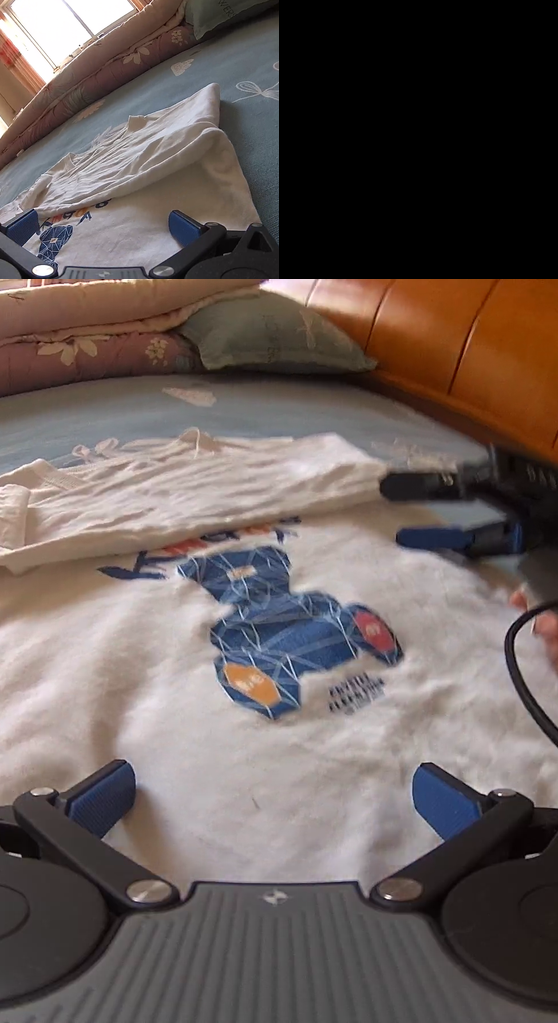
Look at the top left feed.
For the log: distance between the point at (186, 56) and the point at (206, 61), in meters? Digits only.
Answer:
0.17
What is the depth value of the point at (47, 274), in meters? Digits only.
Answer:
0.05
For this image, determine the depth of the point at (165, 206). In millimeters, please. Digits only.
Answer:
160
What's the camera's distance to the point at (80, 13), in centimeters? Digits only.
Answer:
216
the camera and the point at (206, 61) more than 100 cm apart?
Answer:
no
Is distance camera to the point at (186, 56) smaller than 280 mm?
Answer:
no
